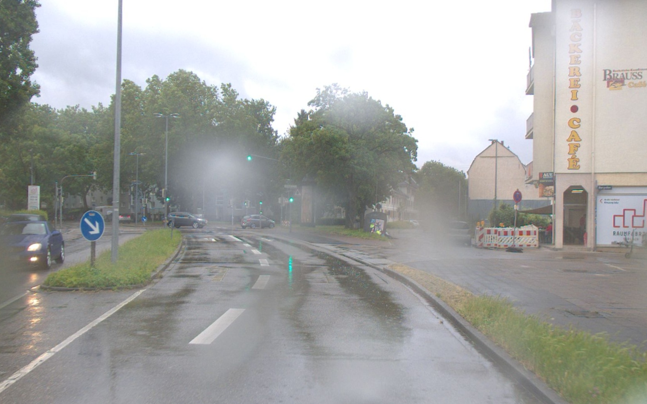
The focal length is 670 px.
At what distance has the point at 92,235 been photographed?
13359 mm

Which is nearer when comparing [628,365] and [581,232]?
[628,365]

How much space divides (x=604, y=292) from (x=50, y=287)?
1103 centimetres

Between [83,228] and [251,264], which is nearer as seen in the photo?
[83,228]

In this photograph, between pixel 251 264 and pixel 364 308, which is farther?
pixel 251 264

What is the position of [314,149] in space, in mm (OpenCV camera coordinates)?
(-717, -3902, 52268)

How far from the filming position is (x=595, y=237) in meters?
33.1

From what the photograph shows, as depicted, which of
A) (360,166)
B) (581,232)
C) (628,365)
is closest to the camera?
(628,365)

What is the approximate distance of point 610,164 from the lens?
32960mm

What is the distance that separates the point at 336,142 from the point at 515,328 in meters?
39.9

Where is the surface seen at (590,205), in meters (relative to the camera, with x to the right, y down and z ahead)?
(13.10, 0.18, 33.22)

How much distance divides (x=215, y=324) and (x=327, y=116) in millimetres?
42594

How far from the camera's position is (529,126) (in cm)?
4280

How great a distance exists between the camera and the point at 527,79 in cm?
4388

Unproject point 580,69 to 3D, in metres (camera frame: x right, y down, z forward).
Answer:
(12.70, -6.23, 33.53)

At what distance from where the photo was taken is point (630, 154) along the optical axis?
32690mm

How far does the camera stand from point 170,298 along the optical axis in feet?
37.9

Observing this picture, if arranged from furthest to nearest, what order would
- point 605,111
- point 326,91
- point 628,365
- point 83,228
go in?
point 326,91 > point 605,111 > point 83,228 > point 628,365

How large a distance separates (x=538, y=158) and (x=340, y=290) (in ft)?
94.4

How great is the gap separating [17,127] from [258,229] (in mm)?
26564

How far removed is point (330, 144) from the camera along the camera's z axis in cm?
4999

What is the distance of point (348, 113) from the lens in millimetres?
51609

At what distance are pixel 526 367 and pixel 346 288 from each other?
276 inches
